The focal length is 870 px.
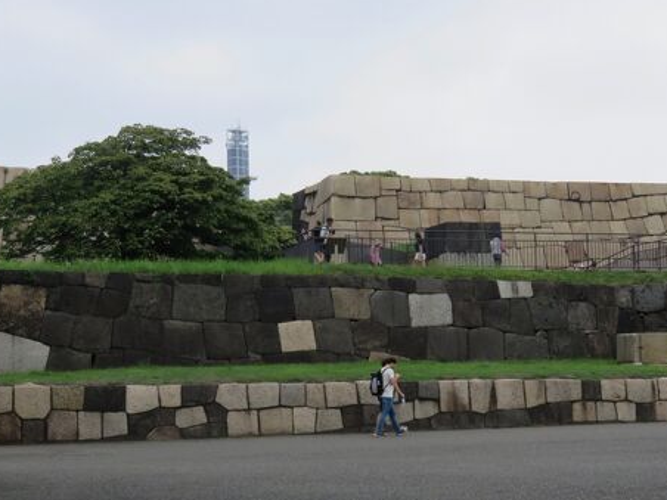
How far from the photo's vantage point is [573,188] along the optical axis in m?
30.7

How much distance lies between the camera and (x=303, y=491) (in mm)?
8241

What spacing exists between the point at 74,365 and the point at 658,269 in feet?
55.0

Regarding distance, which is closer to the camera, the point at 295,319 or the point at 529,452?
the point at 529,452

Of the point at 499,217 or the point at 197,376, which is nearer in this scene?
the point at 197,376

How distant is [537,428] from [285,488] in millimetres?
9059

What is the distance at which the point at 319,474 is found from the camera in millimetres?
9549

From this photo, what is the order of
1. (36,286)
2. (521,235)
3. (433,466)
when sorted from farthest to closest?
(521,235) > (36,286) > (433,466)

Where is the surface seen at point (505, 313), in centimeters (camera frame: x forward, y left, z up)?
(2138, -423, -156)

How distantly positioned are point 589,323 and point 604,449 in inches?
416

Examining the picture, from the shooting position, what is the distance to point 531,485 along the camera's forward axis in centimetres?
833

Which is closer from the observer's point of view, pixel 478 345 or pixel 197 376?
pixel 197 376

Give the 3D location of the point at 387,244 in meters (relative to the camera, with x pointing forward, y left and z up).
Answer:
(27.66, -1.71, 0.19)

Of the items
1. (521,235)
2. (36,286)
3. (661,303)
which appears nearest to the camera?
(36,286)

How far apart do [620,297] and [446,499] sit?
53.0 ft

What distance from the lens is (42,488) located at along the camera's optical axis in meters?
8.82

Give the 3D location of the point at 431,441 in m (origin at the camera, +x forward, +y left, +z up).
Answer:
(13.81, -1.56, -3.06)

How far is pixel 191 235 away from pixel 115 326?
13.4 ft

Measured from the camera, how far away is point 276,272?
65.7 ft

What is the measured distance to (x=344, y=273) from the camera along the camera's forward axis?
20648mm

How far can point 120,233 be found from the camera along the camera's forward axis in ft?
69.3

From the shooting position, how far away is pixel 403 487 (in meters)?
8.42

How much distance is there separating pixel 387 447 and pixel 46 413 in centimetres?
633
